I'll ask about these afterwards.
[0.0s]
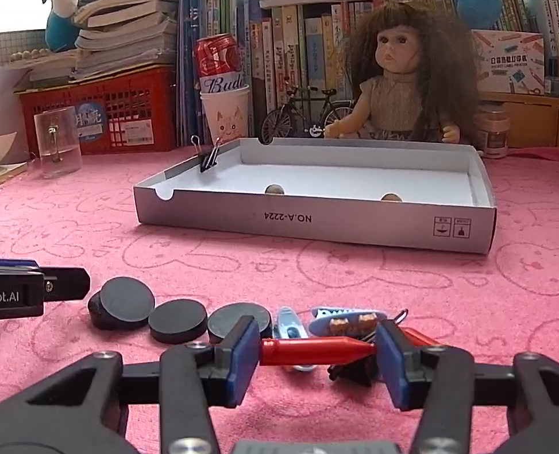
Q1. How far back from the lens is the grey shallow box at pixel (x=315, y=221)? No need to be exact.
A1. about 13 inches

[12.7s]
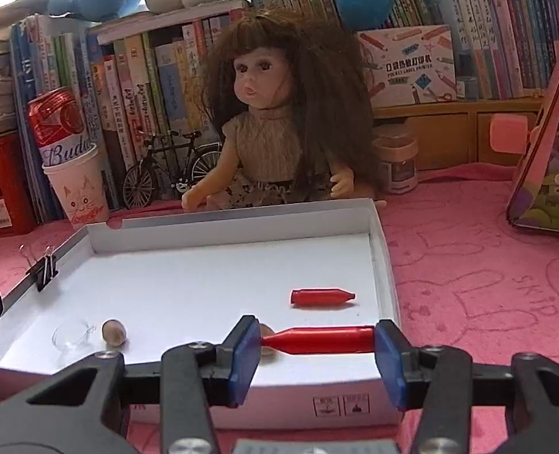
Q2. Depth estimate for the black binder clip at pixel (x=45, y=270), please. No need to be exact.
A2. about 14 inches

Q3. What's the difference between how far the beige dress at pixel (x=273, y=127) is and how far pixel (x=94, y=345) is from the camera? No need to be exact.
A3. about 6 inches

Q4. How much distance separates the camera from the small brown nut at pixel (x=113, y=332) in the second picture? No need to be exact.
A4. about 11 inches

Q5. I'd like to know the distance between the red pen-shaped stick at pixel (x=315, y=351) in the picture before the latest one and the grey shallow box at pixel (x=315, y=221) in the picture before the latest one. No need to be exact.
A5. about 7 inches

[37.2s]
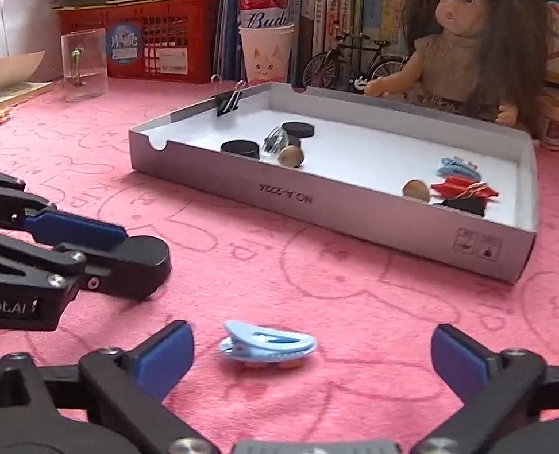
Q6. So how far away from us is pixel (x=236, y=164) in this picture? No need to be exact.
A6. about 11 inches

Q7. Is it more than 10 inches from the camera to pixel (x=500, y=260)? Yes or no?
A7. no

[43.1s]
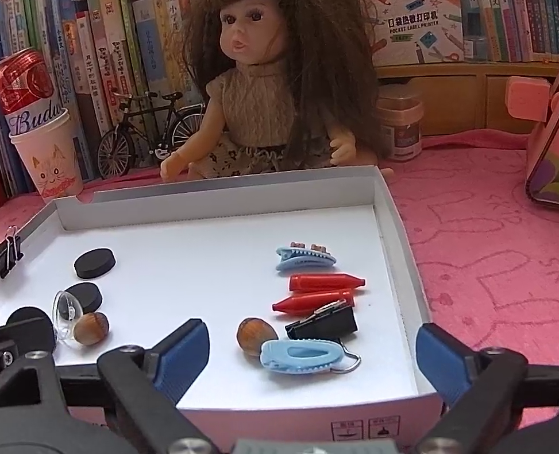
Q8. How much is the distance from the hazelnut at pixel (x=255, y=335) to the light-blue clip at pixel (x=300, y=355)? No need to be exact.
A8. about 1 inch

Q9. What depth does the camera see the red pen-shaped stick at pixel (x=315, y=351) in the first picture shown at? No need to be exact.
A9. about 5 inches

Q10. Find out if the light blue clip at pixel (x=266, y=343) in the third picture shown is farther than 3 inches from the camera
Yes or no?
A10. yes

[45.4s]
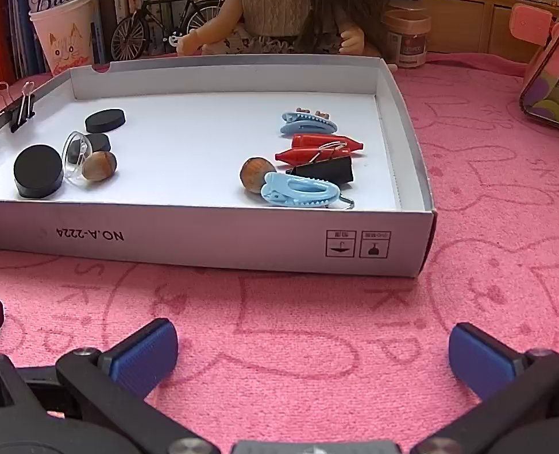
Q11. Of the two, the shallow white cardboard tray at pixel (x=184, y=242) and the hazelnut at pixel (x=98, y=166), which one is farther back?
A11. the hazelnut

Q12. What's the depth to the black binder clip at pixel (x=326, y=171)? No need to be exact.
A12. about 9 inches

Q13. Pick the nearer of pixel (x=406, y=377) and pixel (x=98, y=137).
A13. pixel (x=406, y=377)

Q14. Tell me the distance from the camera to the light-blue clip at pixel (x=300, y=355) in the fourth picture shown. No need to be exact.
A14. about 8 inches

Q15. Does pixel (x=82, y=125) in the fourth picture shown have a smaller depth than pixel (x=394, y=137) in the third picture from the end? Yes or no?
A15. no

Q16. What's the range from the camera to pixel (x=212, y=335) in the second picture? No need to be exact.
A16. about 11 inches

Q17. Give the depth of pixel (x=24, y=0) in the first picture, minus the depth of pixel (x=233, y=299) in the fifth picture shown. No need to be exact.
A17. 23 inches

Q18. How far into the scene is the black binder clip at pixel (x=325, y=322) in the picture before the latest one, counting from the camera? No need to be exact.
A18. about 8 inches

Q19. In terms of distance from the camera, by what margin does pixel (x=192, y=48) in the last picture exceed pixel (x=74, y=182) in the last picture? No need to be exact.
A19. about 5 inches

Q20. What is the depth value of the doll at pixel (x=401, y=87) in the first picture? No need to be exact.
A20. about 21 inches

